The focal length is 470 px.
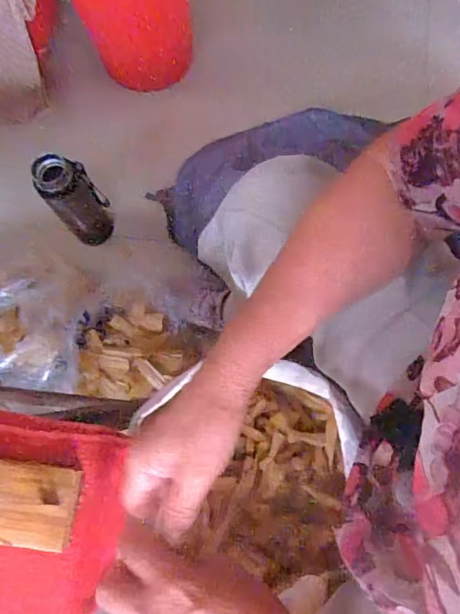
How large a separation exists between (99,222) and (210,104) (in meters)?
0.467

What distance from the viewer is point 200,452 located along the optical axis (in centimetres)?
30.4

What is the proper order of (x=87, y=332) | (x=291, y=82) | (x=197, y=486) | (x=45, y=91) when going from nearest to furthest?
(x=197, y=486) < (x=87, y=332) < (x=45, y=91) < (x=291, y=82)

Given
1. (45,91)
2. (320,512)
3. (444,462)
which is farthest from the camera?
(45,91)

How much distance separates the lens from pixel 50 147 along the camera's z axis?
1069 mm

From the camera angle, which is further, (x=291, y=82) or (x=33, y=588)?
(x=291, y=82)

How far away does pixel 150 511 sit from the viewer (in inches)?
12.90

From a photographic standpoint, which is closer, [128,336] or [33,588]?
[33,588]

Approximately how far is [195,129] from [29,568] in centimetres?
104.5

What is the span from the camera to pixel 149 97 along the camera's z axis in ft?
3.523

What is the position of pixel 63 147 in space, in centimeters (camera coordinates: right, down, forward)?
(-37.0, -35.4, 108.1)

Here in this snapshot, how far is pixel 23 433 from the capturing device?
39.6 centimetres

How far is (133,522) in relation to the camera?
0.339 m

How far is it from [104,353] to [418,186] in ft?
1.969

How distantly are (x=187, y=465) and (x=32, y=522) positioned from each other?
5.75 inches

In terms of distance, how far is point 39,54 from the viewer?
36.58 inches

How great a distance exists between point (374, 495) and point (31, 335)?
1.966 feet

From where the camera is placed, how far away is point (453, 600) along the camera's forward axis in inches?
9.29

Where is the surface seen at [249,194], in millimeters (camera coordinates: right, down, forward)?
(18, -99, 417)

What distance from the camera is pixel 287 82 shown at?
1.079 meters

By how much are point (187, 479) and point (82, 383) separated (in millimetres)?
509

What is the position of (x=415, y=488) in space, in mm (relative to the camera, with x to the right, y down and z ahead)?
(115, 113, 280)

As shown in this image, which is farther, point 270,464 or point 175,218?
point 175,218
